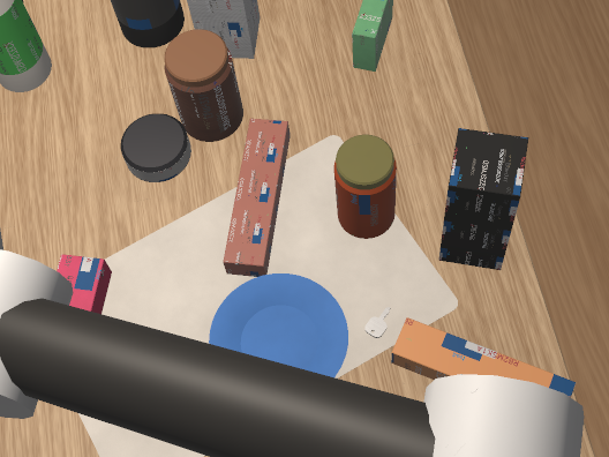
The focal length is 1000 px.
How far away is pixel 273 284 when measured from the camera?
46.10 inches

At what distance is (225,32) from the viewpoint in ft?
4.219

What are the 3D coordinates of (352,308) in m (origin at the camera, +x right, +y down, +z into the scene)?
(0.055, 0.093, 1.166)

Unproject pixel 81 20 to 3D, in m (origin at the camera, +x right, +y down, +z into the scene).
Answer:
(-0.308, -0.288, 1.381)

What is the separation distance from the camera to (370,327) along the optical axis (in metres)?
1.151

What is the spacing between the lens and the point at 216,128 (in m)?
1.247

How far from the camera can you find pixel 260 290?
46.06 inches

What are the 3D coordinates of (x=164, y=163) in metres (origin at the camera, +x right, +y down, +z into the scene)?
(-0.172, -0.080, 1.229)

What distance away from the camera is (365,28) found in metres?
1.251

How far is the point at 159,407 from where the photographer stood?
0.599m

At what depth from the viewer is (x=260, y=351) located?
3.760 ft

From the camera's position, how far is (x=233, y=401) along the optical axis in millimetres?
581
